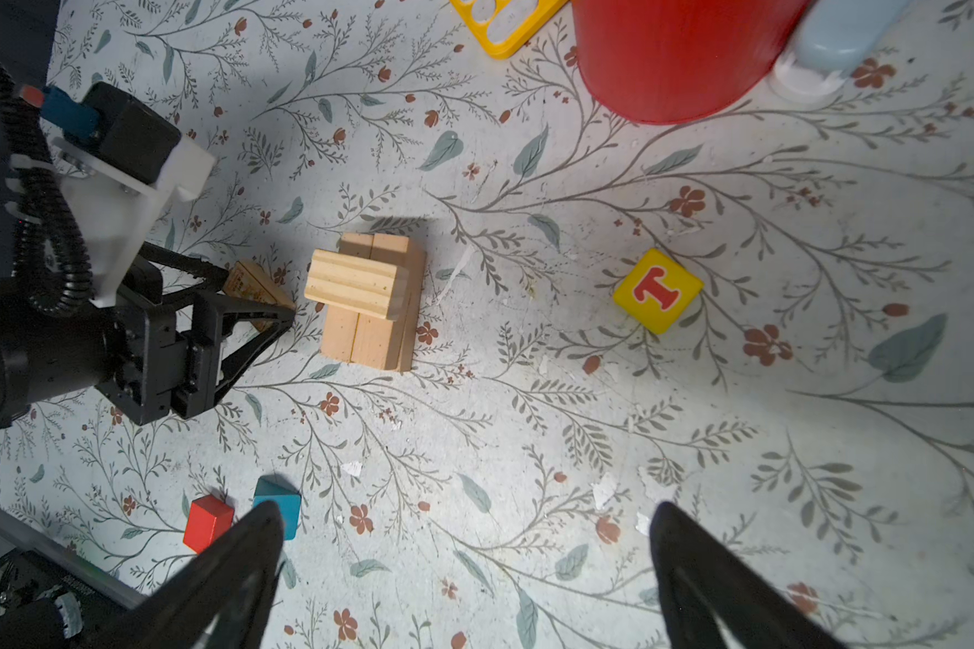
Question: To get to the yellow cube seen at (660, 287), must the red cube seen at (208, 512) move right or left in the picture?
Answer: Right.

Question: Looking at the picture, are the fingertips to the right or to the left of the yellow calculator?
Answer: Left.

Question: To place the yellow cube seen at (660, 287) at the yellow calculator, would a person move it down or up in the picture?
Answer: Up.

